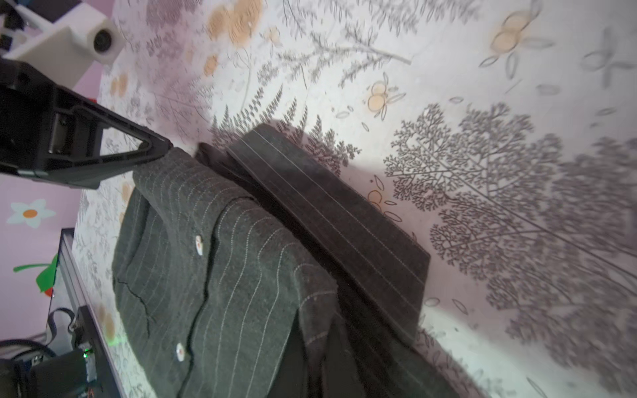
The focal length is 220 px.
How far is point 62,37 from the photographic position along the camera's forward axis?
0.14m

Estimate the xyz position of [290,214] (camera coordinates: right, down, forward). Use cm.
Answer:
(-1.6, 1.3, 15.1)

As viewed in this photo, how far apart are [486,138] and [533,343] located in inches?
3.35

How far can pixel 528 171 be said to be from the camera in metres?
0.10

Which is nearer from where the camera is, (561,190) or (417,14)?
(561,190)

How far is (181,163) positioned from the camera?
0.554 ft

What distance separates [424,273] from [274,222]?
8.4 cm

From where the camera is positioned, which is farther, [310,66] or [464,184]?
[310,66]

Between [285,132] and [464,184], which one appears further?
[285,132]

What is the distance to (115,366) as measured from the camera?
0.33m

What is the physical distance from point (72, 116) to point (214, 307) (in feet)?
0.49

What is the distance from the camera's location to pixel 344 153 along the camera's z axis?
144 mm

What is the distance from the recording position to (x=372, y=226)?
0.419 ft

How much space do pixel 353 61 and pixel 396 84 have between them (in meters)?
0.03

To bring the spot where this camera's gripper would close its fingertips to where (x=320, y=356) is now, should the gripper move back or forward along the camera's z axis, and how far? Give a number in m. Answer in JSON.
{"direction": "back", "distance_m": 0.023}

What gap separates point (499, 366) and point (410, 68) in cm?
14.3

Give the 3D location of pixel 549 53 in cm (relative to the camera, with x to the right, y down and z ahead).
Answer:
(10.0, -5.6, 9.5)

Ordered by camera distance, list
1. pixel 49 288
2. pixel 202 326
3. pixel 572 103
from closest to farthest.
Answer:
pixel 572 103, pixel 202 326, pixel 49 288

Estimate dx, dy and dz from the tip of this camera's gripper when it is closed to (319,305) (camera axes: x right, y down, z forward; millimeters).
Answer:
(3, -12, -12)

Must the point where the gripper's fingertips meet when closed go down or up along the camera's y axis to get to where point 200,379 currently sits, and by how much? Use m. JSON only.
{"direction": "down", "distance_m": 0.081}

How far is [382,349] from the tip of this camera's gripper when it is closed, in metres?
0.05

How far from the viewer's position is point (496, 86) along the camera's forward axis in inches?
4.09

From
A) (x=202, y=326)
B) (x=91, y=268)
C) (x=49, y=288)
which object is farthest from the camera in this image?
(x=49, y=288)

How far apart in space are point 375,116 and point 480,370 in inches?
5.14

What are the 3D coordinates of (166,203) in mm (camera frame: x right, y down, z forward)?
(-106, 6, 160)

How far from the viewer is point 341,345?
0.233 feet

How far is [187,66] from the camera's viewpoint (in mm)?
249
